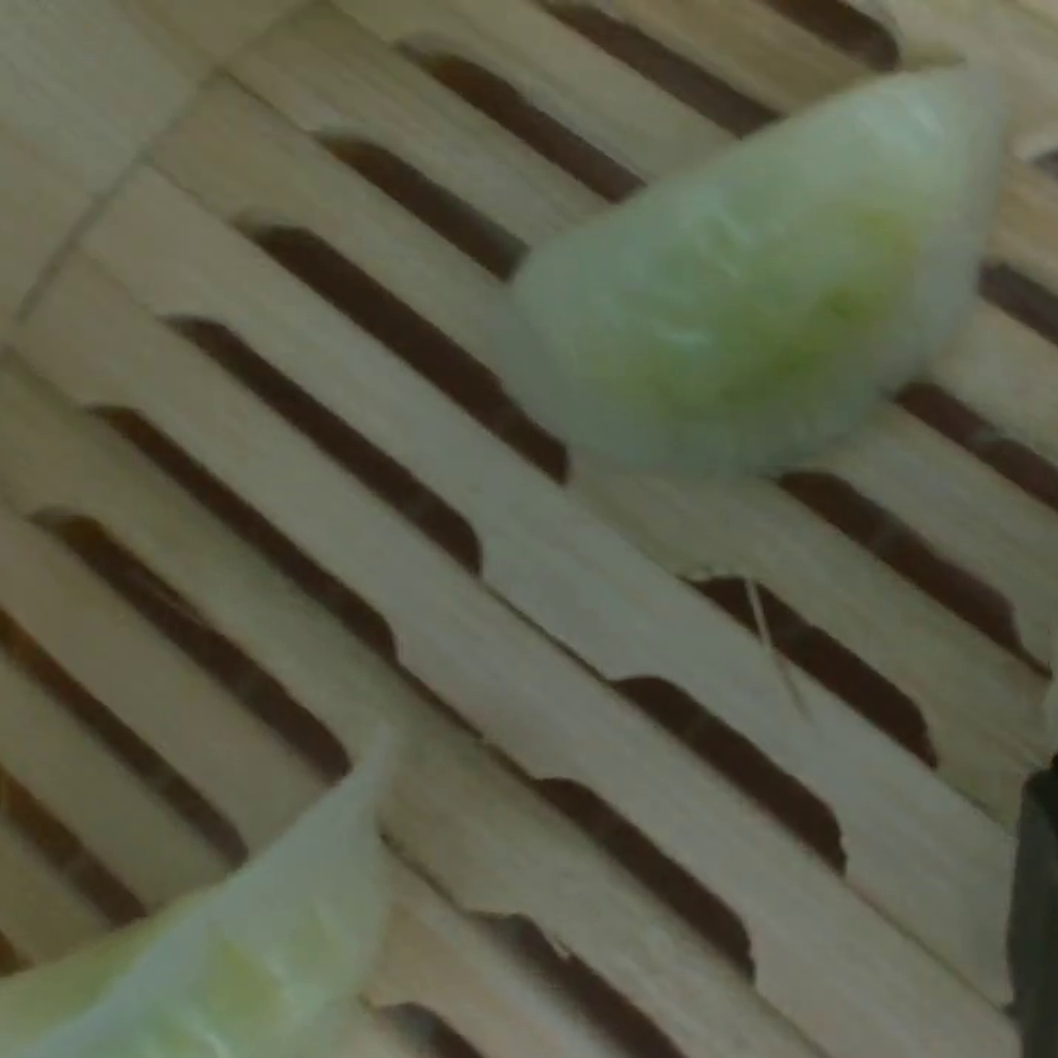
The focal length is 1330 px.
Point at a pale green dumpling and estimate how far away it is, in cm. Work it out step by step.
Pixel: (732, 313)
Opposite edges: (533, 416), (997, 190)
Apparent size = √((997 - 533)² + (416 - 190)²) = 516 px
True size ≈ 5.3 cm
Depth = focal length × true size / apparent size = 1330 × 5.3 / 516 = 13.7 cm
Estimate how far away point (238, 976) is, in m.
0.12
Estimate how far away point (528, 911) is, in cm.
13.7
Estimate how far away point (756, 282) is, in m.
0.13
